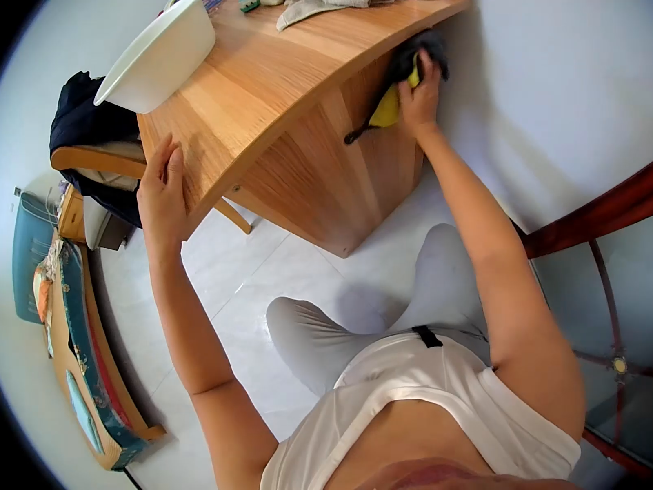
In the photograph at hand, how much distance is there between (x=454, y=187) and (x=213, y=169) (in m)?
0.338

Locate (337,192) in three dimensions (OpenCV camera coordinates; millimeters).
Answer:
(23, -112, 524)

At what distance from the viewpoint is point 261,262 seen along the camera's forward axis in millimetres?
1082

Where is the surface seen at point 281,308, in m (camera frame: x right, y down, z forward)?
(-0.126, 0.173, 0.668)

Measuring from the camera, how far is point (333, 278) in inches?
38.11

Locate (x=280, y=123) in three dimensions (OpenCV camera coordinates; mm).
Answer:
(-55, -138, 260)

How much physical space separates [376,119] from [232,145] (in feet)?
0.753

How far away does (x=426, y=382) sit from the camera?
0.256 meters

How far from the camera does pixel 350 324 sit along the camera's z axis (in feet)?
2.934

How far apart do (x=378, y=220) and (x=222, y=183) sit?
0.708 meters

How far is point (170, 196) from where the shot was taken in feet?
0.775

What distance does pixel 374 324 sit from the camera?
87.0 cm

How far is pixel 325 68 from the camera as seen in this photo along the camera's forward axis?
0.245m

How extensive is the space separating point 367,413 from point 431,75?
0.483 m

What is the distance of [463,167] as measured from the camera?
324mm

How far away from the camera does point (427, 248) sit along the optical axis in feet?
2.039

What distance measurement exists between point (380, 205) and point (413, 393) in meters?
0.612

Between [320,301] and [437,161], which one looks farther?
[320,301]

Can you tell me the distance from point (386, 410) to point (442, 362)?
0.098m
